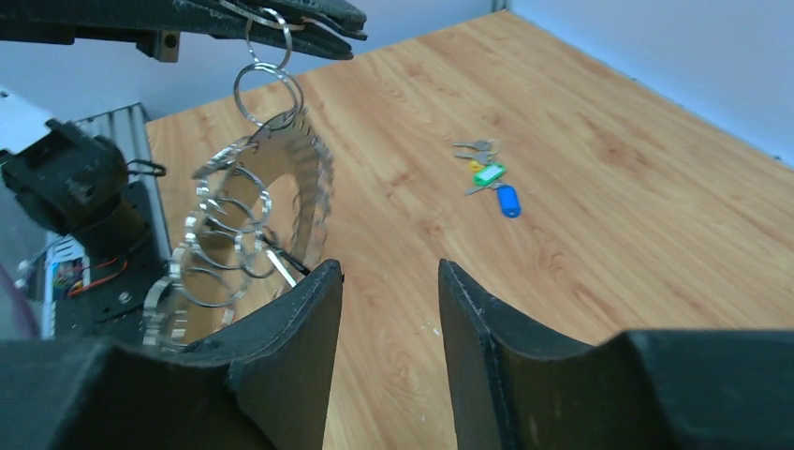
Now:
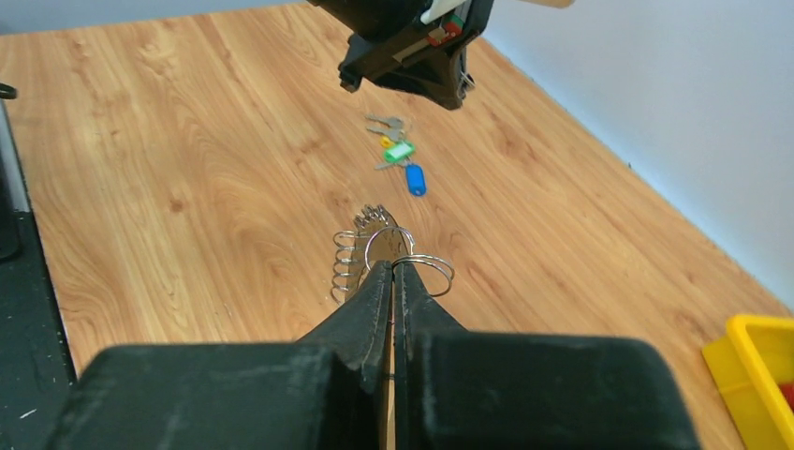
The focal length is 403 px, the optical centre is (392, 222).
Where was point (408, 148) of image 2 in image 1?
[498, 170]
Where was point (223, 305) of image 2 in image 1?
hidden
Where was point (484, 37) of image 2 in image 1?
[570, 44]
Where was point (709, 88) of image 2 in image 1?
out of view
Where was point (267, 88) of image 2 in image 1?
[357, 130]
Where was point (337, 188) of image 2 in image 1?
[428, 217]
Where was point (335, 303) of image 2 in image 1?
[431, 332]
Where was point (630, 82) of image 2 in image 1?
[764, 59]
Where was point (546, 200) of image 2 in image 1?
[665, 208]
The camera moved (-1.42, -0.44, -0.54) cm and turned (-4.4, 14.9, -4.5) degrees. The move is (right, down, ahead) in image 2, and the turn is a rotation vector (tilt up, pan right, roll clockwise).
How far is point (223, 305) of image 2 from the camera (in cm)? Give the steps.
Same point in image 1: hidden, so can't triangulate
Depth: about 36.6 cm
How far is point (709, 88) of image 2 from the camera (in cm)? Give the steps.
Same point in image 1: out of view, so can't triangulate
Depth: about 51.6 cm
